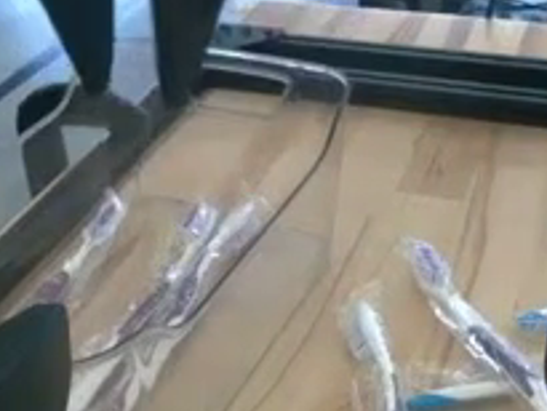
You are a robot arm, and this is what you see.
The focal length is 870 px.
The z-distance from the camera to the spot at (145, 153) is 61.3 cm.
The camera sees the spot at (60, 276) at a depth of 49.5 cm.
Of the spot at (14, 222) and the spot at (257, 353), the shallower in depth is the spot at (257, 353).
